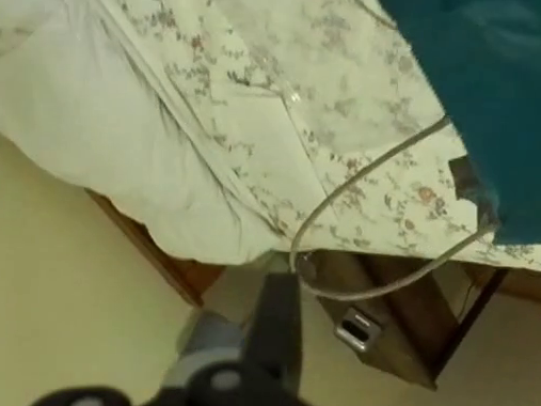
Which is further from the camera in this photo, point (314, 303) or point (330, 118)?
point (314, 303)

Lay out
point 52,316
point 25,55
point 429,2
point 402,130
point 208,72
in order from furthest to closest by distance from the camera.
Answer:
point 52,316 > point 25,55 > point 208,72 > point 402,130 > point 429,2

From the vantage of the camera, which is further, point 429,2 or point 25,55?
point 25,55

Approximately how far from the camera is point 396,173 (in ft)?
3.724

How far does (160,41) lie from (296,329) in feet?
4.010

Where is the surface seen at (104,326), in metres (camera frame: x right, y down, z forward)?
(-0.390, 0.294, 1.934)

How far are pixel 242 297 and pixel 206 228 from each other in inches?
22.09

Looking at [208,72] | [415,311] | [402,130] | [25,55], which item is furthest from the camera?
[415,311]

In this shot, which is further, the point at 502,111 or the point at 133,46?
the point at 133,46

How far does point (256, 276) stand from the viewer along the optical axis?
2.108 meters

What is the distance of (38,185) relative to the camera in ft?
5.908

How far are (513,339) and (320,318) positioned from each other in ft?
2.244

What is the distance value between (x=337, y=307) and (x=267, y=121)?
1.066 m

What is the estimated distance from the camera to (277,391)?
0.376 feet

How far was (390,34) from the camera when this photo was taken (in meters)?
0.931

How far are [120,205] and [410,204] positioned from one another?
0.715m

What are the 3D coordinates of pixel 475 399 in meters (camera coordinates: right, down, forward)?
(0.662, 0.634, 2.469)

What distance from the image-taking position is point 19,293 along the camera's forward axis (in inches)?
71.17

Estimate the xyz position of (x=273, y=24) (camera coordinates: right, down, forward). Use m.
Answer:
(0.006, -0.247, 1.086)

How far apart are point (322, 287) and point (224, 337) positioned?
388 millimetres

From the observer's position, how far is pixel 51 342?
1.863m

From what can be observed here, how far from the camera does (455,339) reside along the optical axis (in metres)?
2.289

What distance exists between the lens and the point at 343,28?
0.985 m
